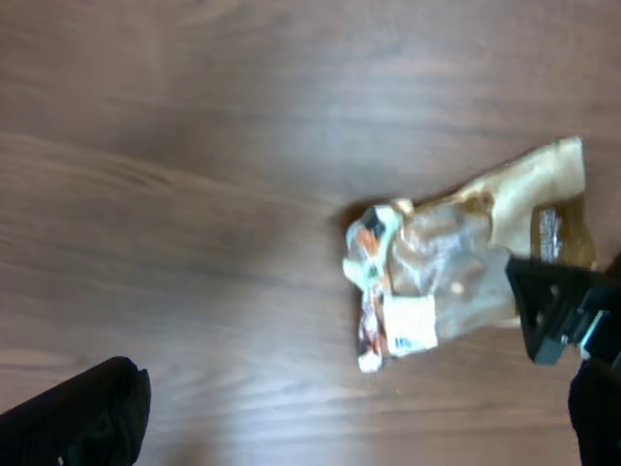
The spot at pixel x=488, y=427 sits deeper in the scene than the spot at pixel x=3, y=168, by 82 mm.
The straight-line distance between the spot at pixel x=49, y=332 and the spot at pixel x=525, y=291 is 351 mm.
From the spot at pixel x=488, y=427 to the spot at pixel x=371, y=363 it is 151 mm.
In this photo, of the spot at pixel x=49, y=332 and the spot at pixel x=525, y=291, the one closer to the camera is the spot at pixel x=525, y=291.
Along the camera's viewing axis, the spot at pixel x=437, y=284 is 317 mm out.
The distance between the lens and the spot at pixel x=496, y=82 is 317 mm.
